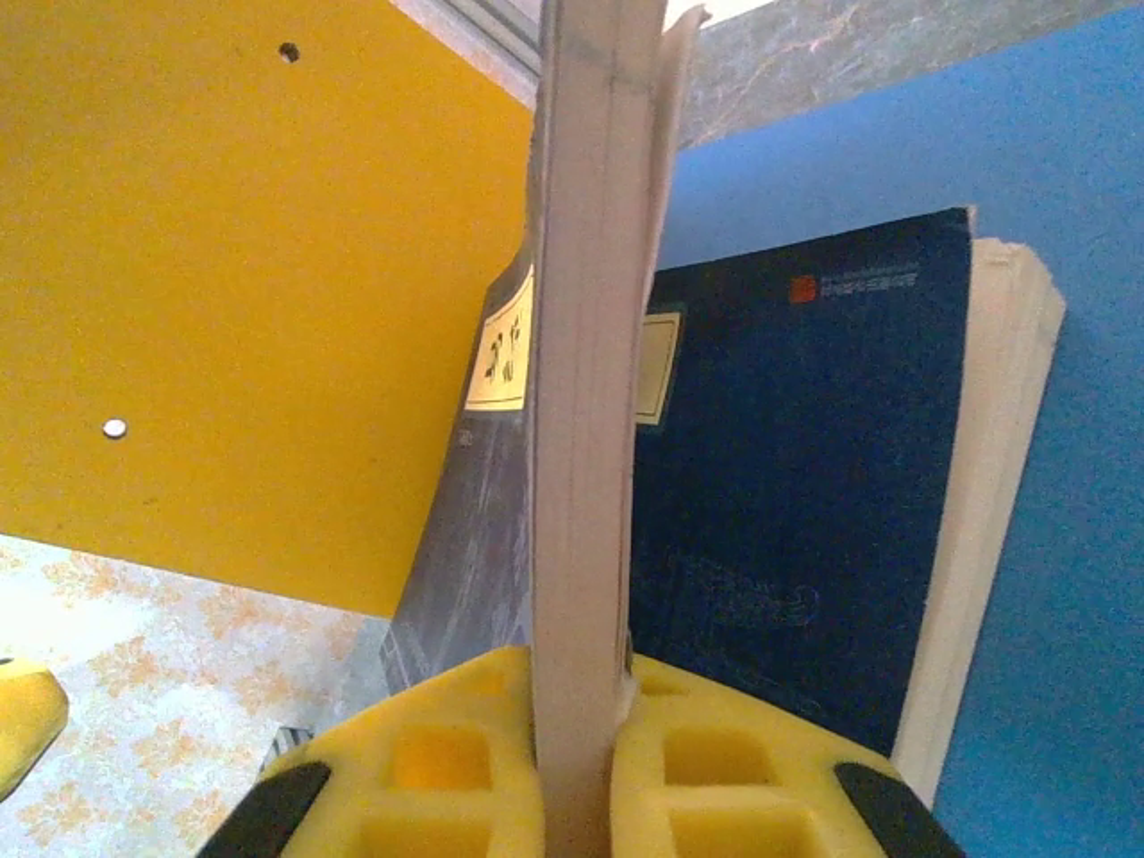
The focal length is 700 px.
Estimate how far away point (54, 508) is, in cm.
19.7
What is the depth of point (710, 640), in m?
0.144
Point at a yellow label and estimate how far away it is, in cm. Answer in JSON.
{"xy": [662, 326], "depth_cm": 17.9}
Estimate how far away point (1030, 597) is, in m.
0.123
